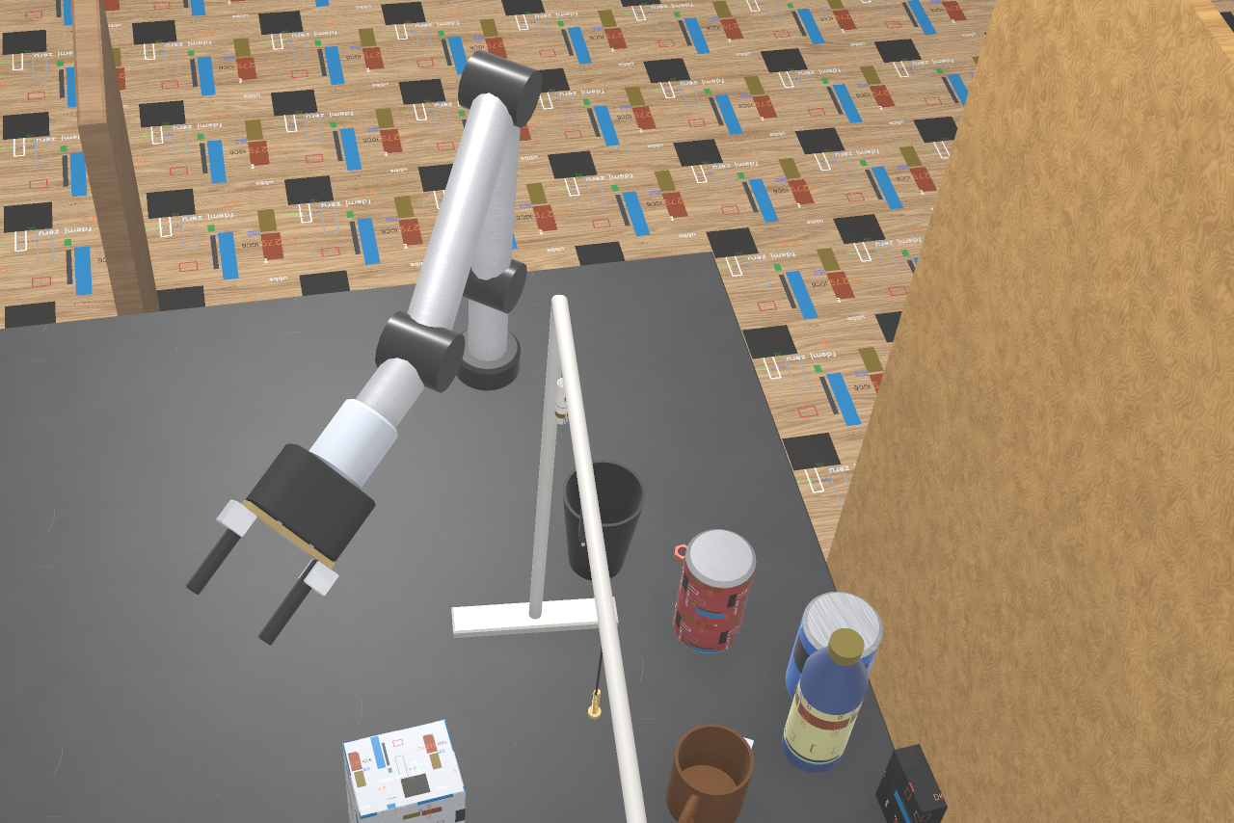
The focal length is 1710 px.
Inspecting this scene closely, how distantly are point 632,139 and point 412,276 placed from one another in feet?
1.981

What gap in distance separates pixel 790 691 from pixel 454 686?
0.318 meters

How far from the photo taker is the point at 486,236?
5.565ft

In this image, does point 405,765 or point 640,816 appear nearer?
point 640,816

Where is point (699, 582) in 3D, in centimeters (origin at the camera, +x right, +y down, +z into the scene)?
(7.6, 15.7, 157.6)

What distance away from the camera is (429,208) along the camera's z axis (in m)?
3.384

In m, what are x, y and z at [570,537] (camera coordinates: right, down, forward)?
(-0.045, 0.122, 1.665)

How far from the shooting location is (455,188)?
1.534 metres

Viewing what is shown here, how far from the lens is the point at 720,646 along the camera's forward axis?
1651 millimetres

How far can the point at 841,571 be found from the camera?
2574 mm

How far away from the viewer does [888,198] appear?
3.510 meters

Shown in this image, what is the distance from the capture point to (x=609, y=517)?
5.626 feet

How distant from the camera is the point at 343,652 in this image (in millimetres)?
1630

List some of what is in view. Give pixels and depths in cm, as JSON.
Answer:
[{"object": "bottle", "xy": [826, 703], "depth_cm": 149.5}, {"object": "cup", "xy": [614, 507], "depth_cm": 170.2}]

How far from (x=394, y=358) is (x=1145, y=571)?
0.759 m

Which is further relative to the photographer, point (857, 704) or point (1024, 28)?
point (1024, 28)

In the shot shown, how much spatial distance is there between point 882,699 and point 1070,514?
72.6cm
